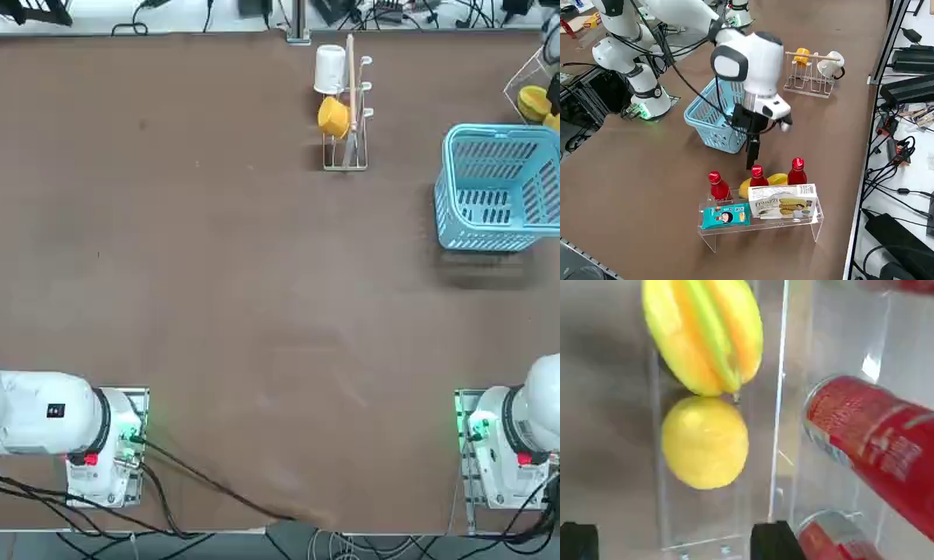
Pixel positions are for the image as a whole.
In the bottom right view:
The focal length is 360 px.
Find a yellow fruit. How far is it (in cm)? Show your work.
Location: (705, 443)
Edges: (705, 397), (705, 488)
Apparent span = 488 - 397 = 91 px
Physical span ≈ 6.8 cm
Depth = focal length · physical span / apparent span = 360 · 6.8 / 91 = 26.9 cm
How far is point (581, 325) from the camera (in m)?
0.259
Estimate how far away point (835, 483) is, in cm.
36.9
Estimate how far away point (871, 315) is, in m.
0.308
